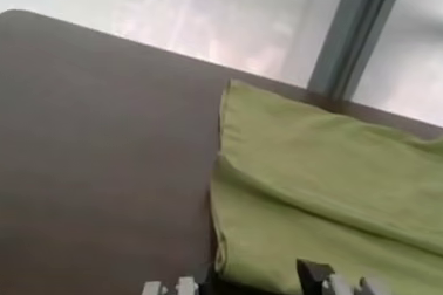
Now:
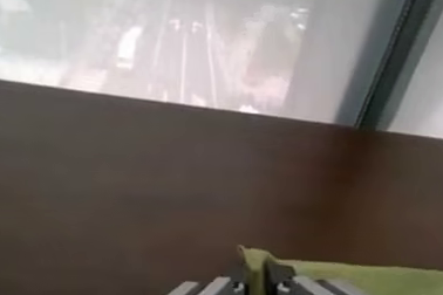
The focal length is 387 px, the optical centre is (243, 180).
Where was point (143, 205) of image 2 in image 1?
[173, 88]
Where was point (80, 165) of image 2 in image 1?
[136, 66]
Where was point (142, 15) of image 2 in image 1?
[174, 0]
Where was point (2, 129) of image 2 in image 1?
[89, 43]
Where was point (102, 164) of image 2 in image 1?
[149, 68]
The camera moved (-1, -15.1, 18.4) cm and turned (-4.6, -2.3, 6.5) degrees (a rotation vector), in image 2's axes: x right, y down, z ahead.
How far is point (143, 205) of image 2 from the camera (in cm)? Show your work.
Same point in image 1: (173, 88)
Lens distortion: small
With the camera's turn undone = (173, 88) rotated by (4.6, 2.3, -6.5) degrees = (176, 63)
Shift in y = 63 - 205 = -142 px
Pixels from centre = 63 - 180 = -117 px
Depth = (focal length * move down - pixels from centre * move ahead) / shift = (387 * (-15.1) - (-117) * 18.4) / (-142) = (-5843.7 - (-2152.8)) / (-142) = -3690.9 / (-142) = 26.0 cm
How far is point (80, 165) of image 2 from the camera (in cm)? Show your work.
Same point in image 1: (136, 66)
Lens distortion: small
With the camera's turn undone = (136, 66) rotated by (4.6, 2.3, -6.5) degrees = (136, 45)
Shift in y = 45 - 165 = -120 px
Pixels from centre = 45 - 180 = -135 px
Depth = (focal length * move down - pixels from centre * move ahead) / shift = (387 * (-15.1) - (-135) * 18.4) / (-120) = (-5843.7 - (-2484)) / (-120) = -3359.7 / (-120) = 28.0 cm
